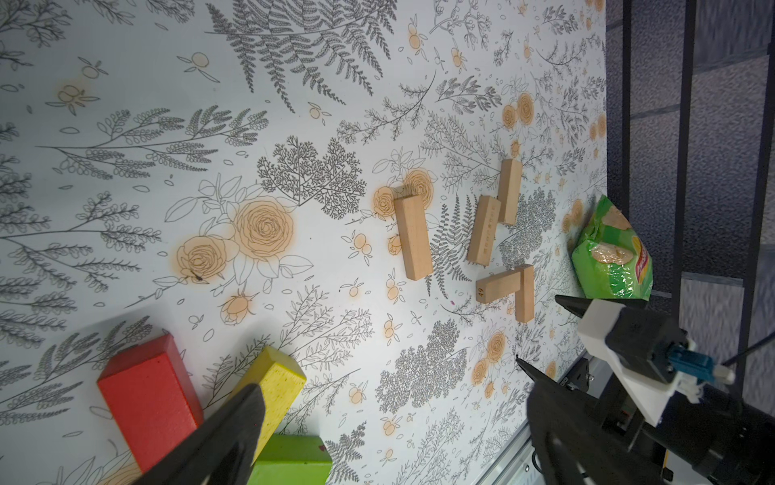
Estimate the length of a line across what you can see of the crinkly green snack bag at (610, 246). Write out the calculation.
Real span: about 11.2 cm
Opposite edges: (576, 246), (645, 248)
Apparent span = sqrt((645 - 576)^2 + (248 - 246)^2) = 69 px
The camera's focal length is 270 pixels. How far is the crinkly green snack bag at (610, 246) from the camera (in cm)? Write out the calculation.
Distance = focal length * real span / apparent span = 270 * 11.2 / 69 = 43.8 cm
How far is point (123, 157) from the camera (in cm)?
15.2
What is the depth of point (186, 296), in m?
0.173
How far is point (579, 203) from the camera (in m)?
0.480
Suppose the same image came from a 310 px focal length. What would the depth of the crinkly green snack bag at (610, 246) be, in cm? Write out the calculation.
Distance = focal length * real span / apparent span = 310 * 11.2 / 69 = 50.3 cm
